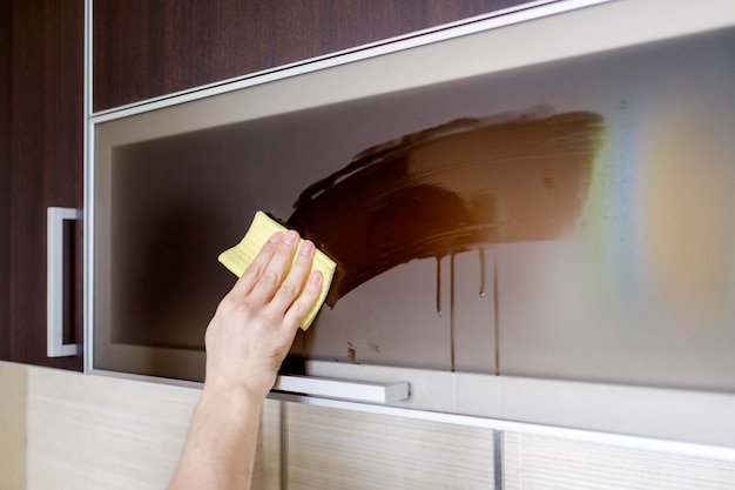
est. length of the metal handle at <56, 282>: 7 in.
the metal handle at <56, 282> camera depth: 39 in.
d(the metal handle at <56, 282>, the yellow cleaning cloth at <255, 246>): 12 in.
